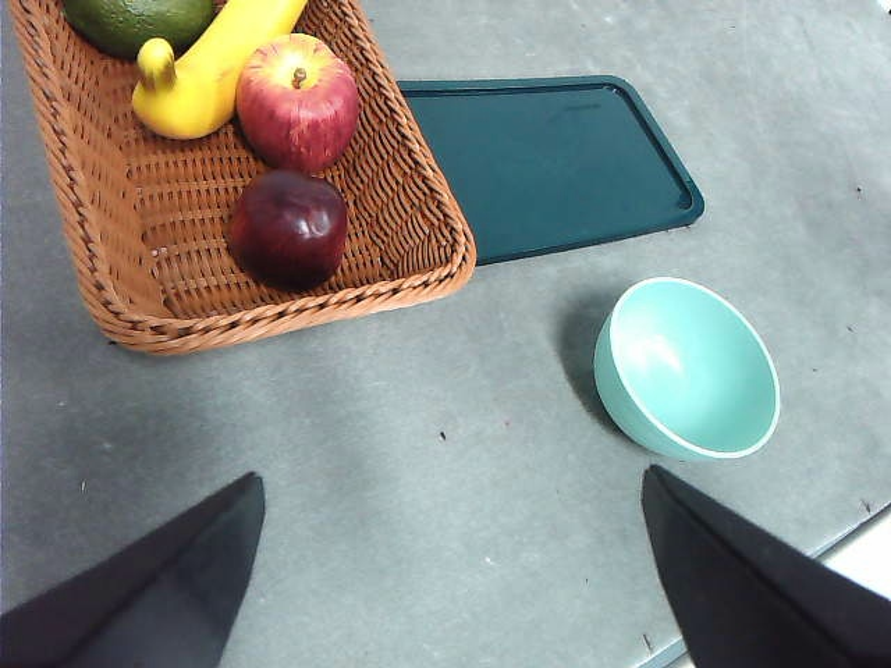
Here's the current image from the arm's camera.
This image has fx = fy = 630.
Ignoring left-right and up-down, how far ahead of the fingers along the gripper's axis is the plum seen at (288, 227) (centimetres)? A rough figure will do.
22 cm
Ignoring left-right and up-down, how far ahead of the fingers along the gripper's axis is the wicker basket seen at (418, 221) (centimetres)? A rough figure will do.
27 cm
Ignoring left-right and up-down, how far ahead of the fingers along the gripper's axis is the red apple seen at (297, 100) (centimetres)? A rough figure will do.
27 cm
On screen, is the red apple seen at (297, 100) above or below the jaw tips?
above
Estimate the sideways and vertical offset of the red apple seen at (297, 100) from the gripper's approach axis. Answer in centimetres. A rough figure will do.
9 cm left, 7 cm up
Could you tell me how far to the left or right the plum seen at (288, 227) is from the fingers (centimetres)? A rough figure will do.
9 cm left
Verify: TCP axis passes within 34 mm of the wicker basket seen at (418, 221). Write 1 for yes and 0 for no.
1
